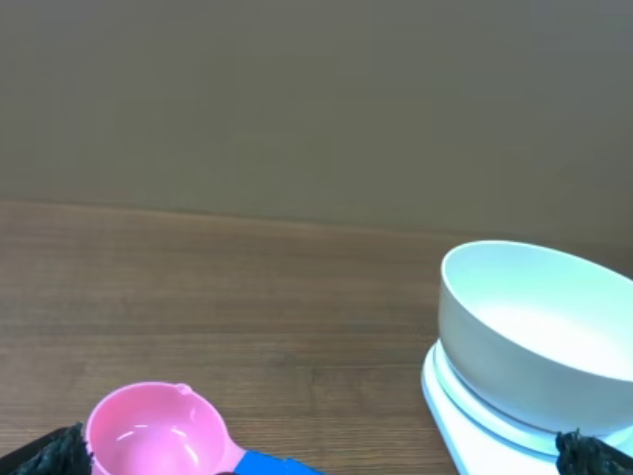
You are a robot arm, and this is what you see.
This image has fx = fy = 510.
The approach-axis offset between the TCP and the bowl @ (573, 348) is 25.1 centimetres.
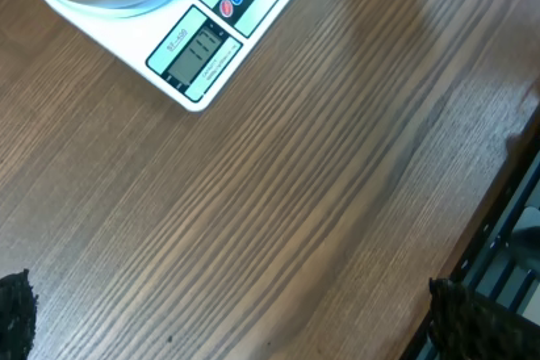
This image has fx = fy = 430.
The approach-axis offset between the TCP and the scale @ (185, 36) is 29.1 centimetres.
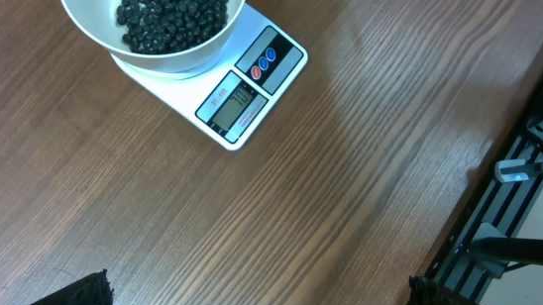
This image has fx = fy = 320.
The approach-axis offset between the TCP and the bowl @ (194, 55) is 24.0 centimetres.
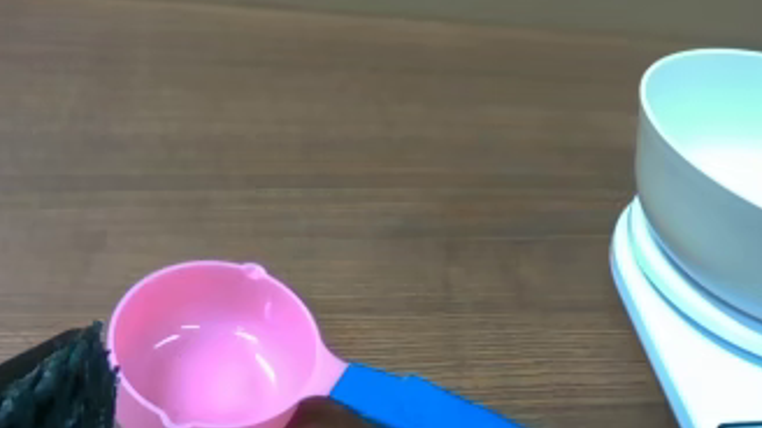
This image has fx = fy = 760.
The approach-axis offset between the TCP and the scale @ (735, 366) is 16.1 centimetres.
